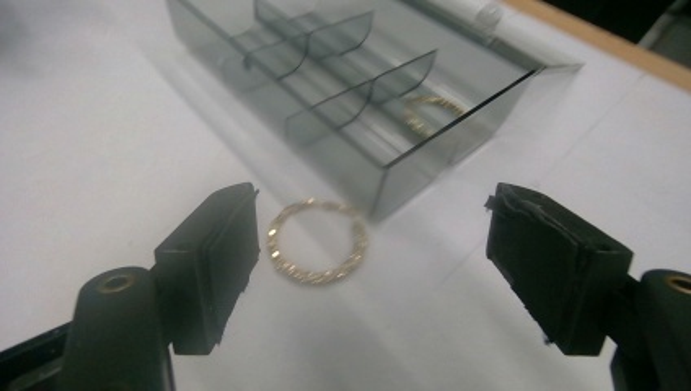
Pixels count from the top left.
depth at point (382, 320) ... 6in
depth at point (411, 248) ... 6in
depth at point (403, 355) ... 5in
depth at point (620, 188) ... 8in
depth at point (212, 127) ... 8in
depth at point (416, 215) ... 7in
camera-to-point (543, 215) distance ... 3in
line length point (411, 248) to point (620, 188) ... 5in
